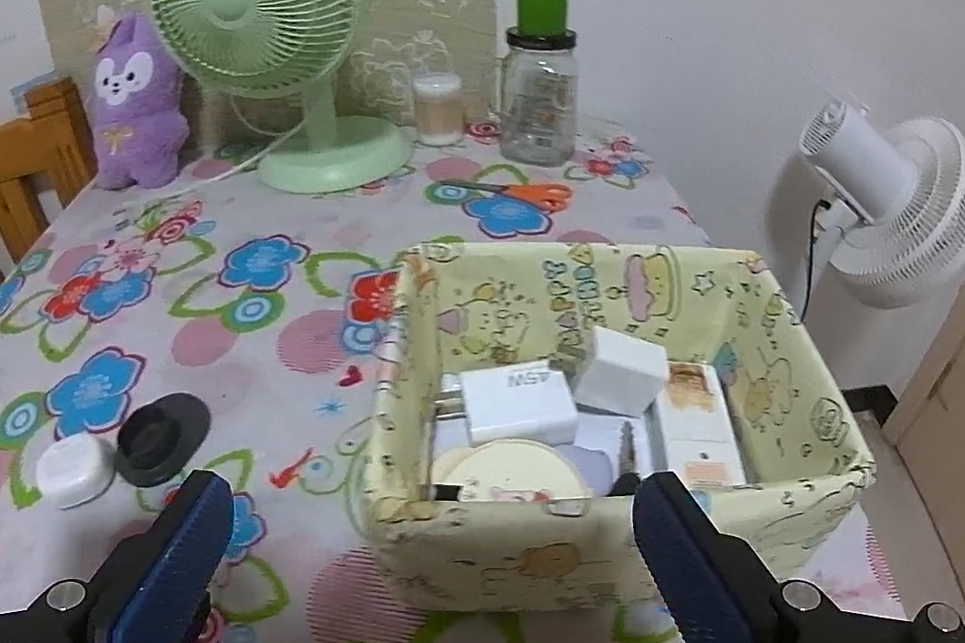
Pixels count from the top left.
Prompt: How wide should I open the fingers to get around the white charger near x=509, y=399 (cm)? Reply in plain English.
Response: Probably around 5.6 cm.

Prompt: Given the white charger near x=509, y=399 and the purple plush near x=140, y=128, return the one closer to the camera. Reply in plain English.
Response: The white charger, it seems.

